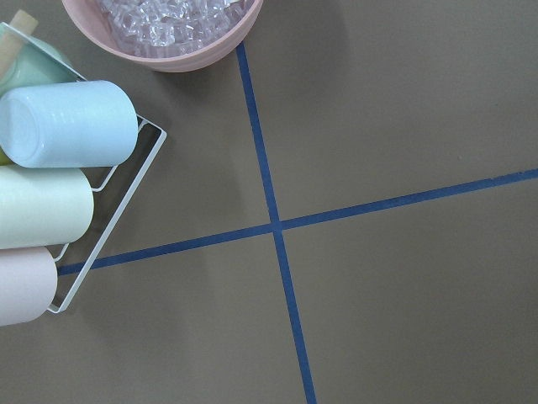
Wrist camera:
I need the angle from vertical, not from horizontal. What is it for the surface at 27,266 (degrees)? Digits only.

44

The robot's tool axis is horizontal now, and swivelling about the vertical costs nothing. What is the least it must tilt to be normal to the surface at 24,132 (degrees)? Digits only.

70

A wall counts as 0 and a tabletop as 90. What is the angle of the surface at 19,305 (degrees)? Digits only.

37

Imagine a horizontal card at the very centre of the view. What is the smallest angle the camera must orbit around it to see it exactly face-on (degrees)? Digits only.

5

